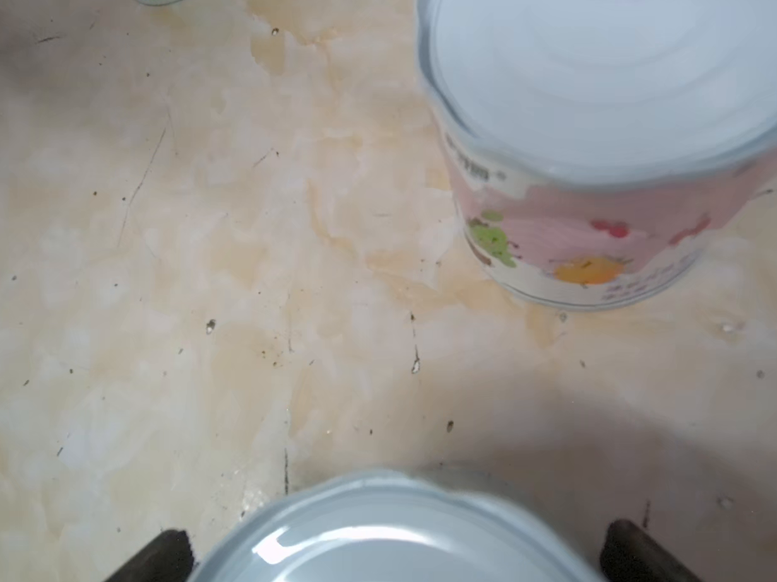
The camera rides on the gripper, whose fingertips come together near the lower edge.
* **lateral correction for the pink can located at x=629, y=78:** Right
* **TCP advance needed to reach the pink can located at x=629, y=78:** 1.6 centimetres
